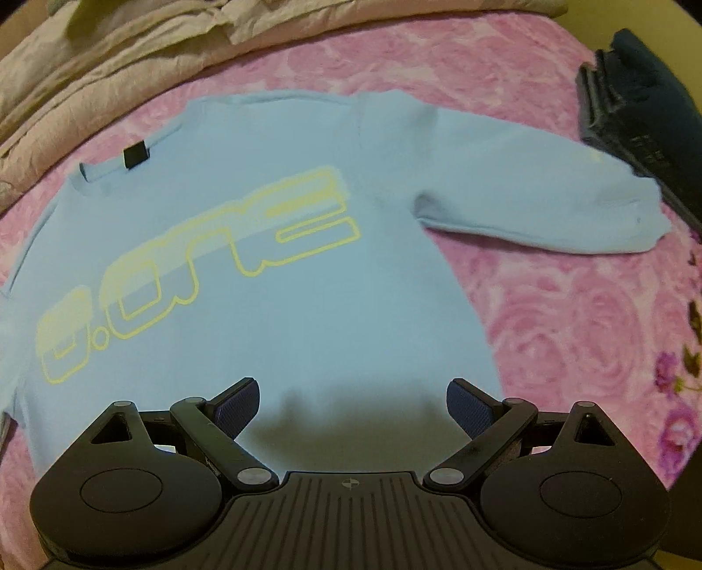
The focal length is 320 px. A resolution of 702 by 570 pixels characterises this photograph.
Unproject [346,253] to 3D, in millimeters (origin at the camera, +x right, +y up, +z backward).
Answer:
(-1, 40, -252)

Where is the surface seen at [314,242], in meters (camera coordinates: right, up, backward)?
(-0.026, 0.050, -0.257)

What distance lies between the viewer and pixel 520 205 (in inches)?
10.25

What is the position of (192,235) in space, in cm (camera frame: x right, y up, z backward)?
(-13.8, 6.2, -26.6)

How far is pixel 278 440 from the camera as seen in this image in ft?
0.710

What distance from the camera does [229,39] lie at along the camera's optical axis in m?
0.295

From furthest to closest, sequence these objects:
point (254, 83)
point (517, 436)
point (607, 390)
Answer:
point (254, 83) → point (607, 390) → point (517, 436)

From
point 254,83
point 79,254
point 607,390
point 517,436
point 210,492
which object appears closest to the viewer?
point 210,492

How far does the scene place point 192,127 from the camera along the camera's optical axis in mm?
303

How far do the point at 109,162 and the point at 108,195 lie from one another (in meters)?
0.057

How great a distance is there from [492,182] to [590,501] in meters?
0.292

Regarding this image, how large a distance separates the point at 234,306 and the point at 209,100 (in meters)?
0.266

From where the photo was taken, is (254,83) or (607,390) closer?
(607,390)

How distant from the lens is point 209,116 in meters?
0.306

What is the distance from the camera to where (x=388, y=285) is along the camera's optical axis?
0.242 meters

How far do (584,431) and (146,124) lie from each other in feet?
1.572

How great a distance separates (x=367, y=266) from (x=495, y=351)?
118 mm

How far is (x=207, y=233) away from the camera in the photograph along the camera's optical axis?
10.45 inches

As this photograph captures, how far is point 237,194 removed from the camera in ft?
0.906

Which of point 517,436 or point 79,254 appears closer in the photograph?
point 517,436

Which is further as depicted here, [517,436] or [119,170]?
[119,170]

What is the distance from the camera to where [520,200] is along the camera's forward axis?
263 mm

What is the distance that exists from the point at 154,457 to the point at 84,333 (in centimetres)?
27.9
